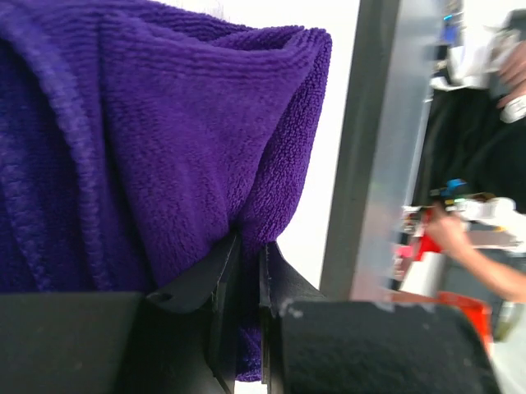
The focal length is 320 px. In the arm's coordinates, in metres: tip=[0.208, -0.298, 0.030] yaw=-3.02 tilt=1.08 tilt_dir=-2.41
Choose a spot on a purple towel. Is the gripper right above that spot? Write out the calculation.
Purple towel: pixel (158, 122)
Going straight down, the gripper lands at: (217, 227)
Gap right in the picture: about -0.052 m
Gap up in the picture: about 0.058 m
Picture right, in the arm's axes = (cos(yaw), sin(yaw)) = (cos(-3.02), sin(-3.02)) = (-0.993, -0.121)
Picture up, in the arm's axes = (-sin(yaw), cos(yaw)) = (0.121, -0.993)
Move = gap right * picture right + gap up * picture up = -0.052 * (-0.993, -0.121) + 0.058 * (0.121, -0.993) = (0.059, -0.051) m
Target = tip + move = (0.208, -0.298) + (0.059, -0.051) = (0.267, -0.349) m
Length of the move = sqrt(0.059^2 + (-0.051)^2) = 0.078 m
Lined up (within 0.02 m)? 0.078 >= 0.02, so no
